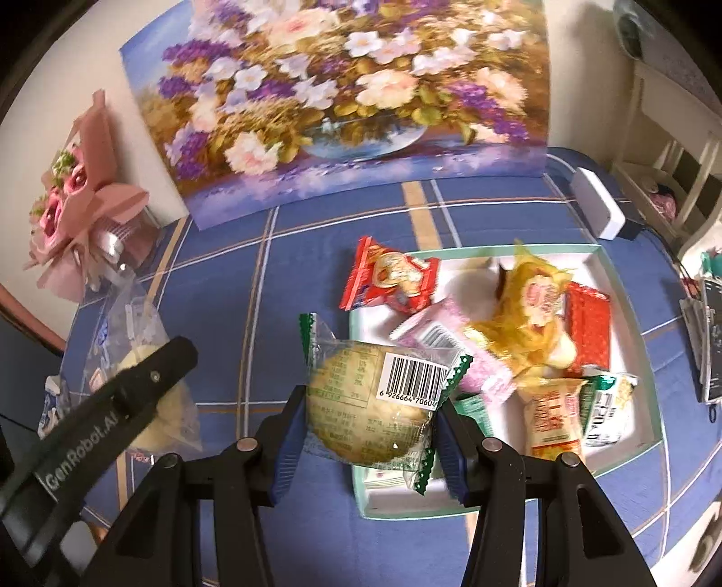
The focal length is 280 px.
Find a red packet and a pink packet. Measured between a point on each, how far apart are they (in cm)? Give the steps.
Red packet: at (384, 276), depth ≈ 23.2 cm
Pink packet: at (437, 327), depth ≈ 21.1 cm
Difference across the image ≈ 5.8 cm
Depth difference = 23.2 - 21.1 = 2.1 cm
Straight-line distance = √(difference across the image² + depth difference²) = √(5.8² + 2.1²) = 6.2 cm
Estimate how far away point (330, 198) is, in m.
0.376
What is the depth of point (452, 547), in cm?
16.0
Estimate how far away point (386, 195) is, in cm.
35.9
